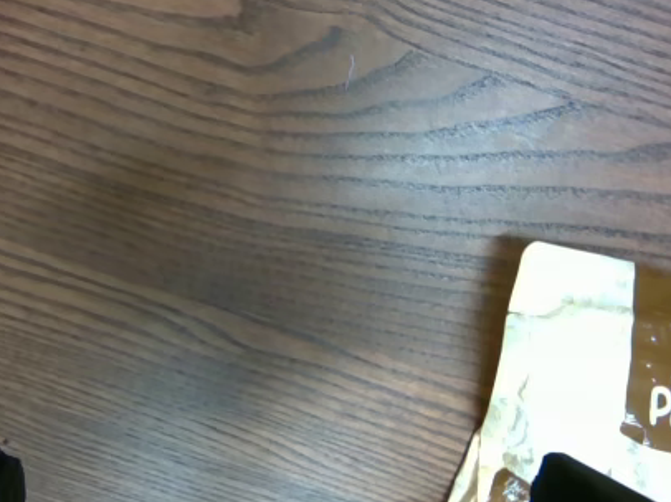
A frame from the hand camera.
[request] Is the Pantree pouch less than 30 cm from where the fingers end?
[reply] yes
